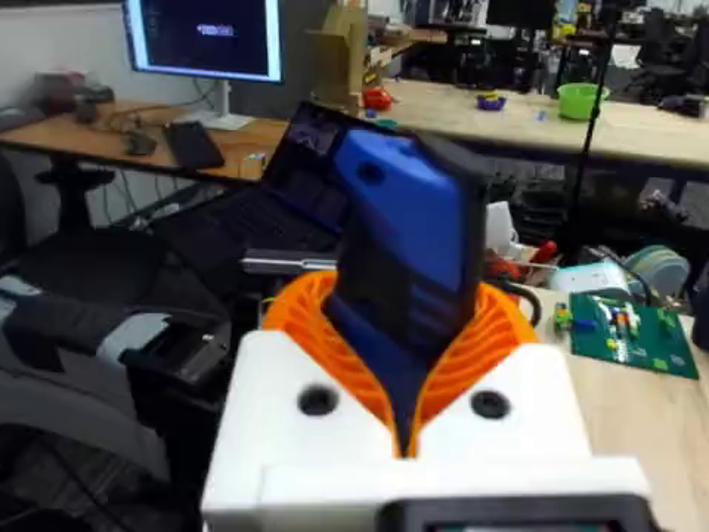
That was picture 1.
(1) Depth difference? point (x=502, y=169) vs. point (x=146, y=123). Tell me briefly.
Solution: About 1.65 meters further away.
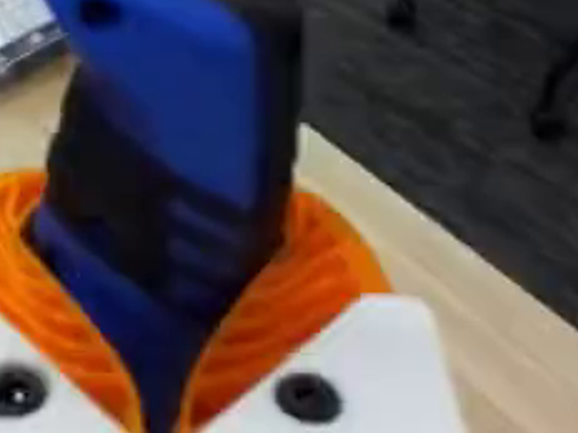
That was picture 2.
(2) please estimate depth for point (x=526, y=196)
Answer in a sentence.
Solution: The camera is 1.97 meters from point (x=526, y=196).
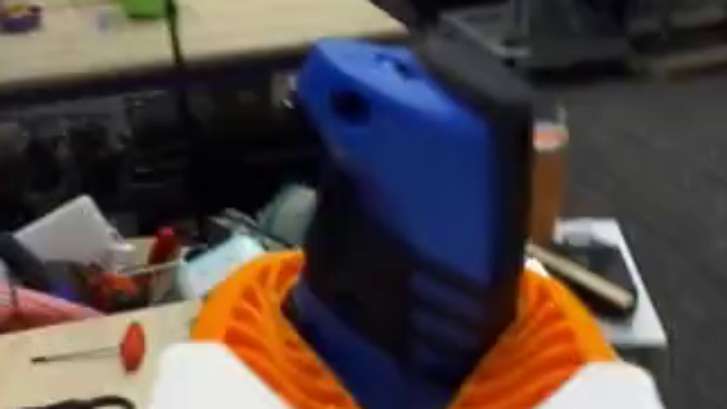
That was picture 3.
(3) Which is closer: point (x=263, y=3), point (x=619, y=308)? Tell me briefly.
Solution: point (x=619, y=308)
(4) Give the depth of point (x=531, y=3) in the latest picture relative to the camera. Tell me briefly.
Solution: Maybe 4.66 meters.
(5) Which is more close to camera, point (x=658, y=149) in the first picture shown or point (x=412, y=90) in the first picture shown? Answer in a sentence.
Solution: That's point (x=658, y=149) in the first picture shown.
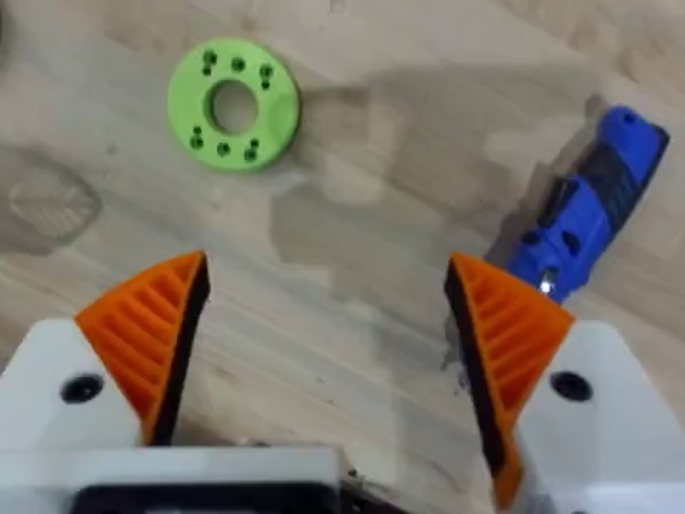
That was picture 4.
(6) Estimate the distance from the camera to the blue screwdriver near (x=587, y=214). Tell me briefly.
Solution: About 0.34 meters from the camera.
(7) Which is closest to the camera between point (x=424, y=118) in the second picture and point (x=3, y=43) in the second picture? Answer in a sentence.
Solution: It's point (x=3, y=43) in the second picture.
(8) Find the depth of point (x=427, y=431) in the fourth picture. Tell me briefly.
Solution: 0.44 meters or so.
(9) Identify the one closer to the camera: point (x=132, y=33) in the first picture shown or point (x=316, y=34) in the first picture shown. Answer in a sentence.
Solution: The closer one is point (x=132, y=33) in the first picture shown.
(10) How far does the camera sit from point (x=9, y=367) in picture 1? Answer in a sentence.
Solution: I'd say 0.45 meters.
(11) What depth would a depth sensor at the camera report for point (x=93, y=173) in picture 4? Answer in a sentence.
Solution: The camera is 0.38 meters from point (x=93, y=173) in picture 4.
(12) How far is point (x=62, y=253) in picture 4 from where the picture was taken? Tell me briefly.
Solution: 0.40 meters.
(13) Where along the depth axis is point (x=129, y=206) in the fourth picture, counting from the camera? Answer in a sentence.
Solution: The camera is 0.39 meters from point (x=129, y=206) in the fourth picture.
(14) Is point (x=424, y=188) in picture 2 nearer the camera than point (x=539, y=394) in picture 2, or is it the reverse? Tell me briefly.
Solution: Should be point (x=539, y=394) in picture 2.
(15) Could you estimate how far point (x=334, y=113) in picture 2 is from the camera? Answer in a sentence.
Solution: It's roughly 2.14 meters from the lens.
